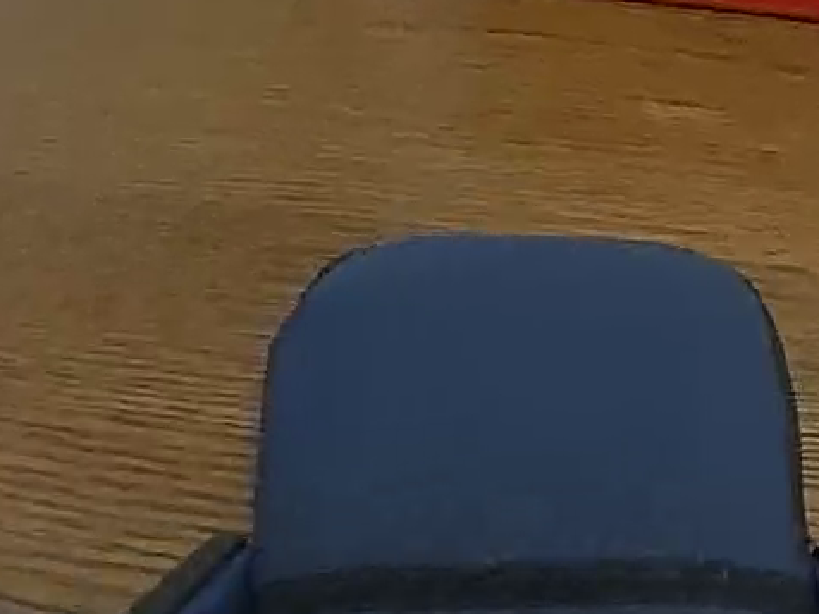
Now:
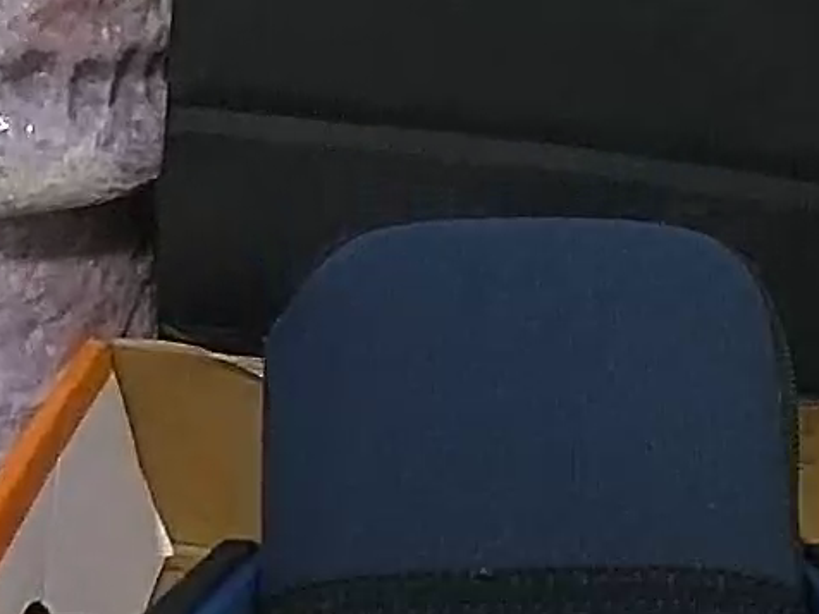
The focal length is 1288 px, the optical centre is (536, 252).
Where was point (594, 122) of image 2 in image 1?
out of view
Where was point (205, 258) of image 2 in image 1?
out of view
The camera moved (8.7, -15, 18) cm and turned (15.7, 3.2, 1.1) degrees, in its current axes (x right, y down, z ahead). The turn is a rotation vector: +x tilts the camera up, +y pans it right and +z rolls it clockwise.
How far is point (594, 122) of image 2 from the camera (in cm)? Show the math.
Match in image 1: out of view, so can't triangulate
Depth: about 33.8 cm
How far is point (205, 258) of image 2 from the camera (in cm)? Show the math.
Match in image 1: out of view, so can't triangulate
Depth: about 35.4 cm
